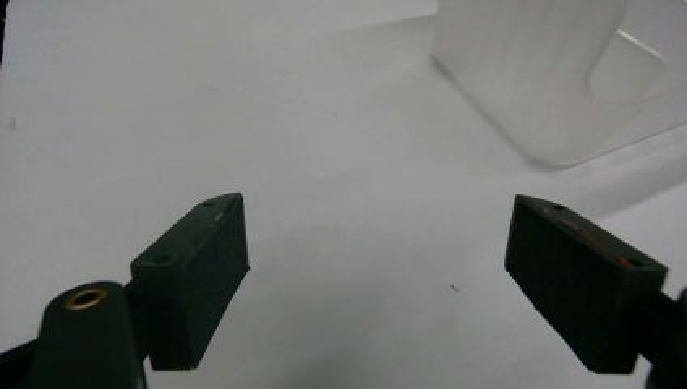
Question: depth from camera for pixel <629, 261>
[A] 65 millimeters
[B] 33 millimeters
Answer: A

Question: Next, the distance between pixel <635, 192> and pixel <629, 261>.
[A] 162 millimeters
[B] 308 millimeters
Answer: A

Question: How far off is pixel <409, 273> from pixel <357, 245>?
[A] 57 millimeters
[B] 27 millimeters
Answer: B

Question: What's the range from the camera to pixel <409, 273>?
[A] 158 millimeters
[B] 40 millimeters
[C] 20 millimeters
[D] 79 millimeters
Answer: A

